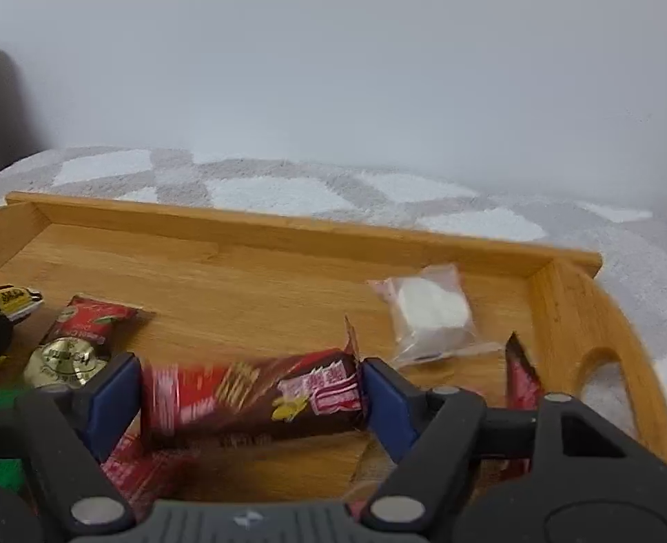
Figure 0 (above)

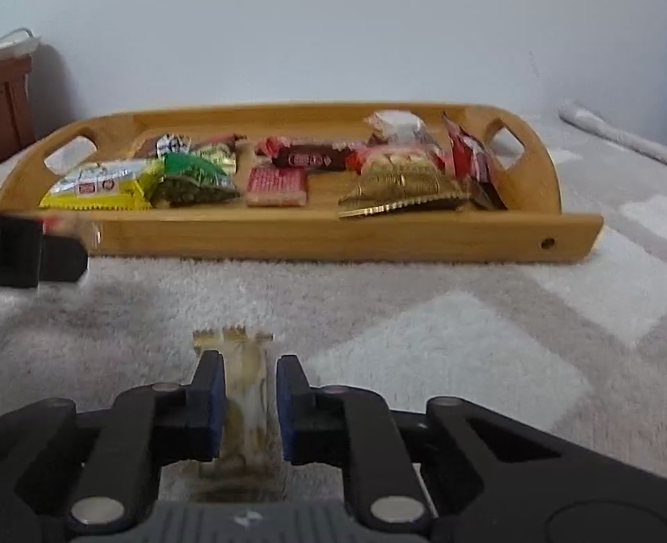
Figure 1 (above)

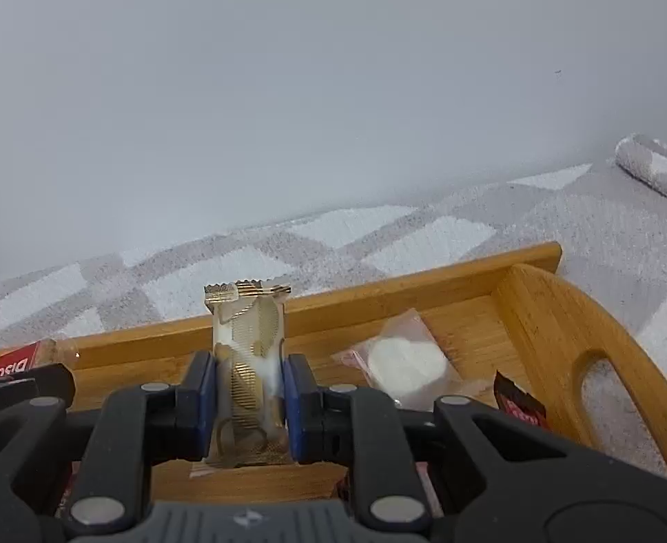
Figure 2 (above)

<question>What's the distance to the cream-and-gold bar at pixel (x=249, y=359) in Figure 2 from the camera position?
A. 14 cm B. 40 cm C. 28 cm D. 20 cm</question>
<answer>A</answer>
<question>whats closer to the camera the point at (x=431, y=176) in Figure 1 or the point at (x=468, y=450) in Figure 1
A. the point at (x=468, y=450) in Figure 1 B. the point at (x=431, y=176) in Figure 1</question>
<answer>A</answer>
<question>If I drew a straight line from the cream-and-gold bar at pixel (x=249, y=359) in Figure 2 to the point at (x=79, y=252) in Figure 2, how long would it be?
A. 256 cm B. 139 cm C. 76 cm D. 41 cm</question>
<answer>D</answer>
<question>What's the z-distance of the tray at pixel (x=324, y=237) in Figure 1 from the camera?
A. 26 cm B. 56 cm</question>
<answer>A</answer>
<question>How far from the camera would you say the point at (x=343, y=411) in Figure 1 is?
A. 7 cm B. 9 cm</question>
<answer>B</answer>
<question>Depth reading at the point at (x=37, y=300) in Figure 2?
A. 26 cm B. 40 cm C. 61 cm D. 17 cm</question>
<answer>B</answer>
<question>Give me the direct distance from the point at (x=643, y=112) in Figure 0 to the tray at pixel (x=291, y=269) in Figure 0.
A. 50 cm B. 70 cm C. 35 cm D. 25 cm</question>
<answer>C</answer>
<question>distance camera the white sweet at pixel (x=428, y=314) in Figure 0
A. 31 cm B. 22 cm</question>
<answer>B</answer>
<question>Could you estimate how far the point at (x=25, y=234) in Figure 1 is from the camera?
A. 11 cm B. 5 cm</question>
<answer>A</answer>
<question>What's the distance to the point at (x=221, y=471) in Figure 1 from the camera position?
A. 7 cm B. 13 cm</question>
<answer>B</answer>
